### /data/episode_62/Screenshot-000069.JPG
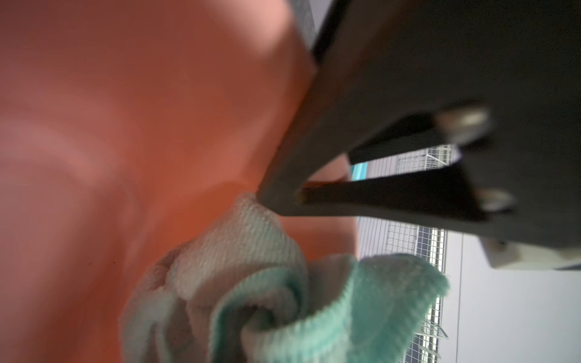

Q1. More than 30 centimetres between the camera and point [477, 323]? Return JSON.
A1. {"result": true}

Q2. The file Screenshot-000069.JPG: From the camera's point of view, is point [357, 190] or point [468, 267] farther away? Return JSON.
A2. {"result": "point [468, 267]"}

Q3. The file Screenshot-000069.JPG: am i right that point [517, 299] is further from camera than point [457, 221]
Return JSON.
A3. {"result": true}

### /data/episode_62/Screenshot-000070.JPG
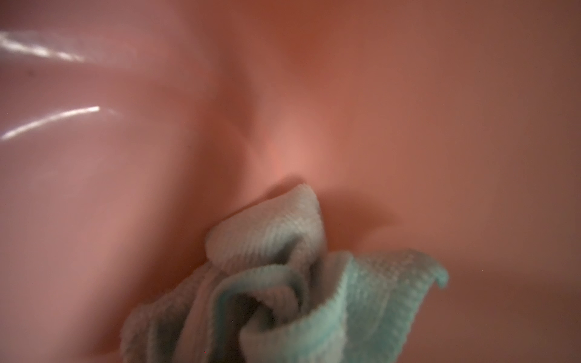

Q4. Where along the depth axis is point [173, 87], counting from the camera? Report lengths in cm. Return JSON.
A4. {"result_cm": 6.1}

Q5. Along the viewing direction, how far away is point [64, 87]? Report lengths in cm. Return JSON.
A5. {"result_cm": 5.0}

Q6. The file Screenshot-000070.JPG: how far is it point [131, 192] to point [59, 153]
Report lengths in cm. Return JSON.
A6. {"result_cm": 1.8}

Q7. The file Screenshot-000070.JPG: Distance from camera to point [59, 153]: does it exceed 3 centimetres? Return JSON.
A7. {"result": true}

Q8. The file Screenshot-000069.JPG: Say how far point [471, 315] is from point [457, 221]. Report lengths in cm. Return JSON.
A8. {"result_cm": 64.2}

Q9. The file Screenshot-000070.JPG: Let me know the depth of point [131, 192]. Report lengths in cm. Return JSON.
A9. {"result_cm": 6.4}

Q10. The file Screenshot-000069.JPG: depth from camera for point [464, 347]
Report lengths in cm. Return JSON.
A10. {"result_cm": 46.7}

